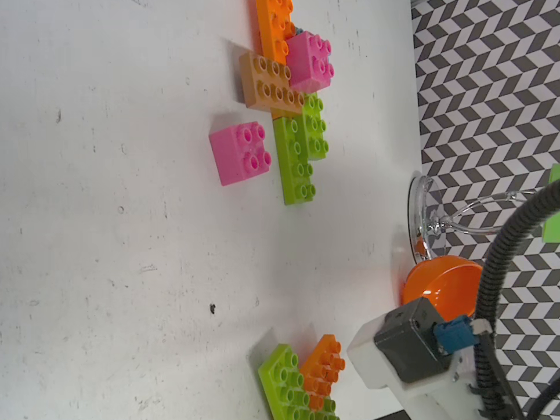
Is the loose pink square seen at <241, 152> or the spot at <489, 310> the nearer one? spot at <489, 310>
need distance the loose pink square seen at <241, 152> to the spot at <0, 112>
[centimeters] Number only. 13.8
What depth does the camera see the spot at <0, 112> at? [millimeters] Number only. 149
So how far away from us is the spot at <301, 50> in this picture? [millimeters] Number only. 313
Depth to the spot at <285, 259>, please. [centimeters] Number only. 32.2
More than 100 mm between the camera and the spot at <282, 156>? Yes.
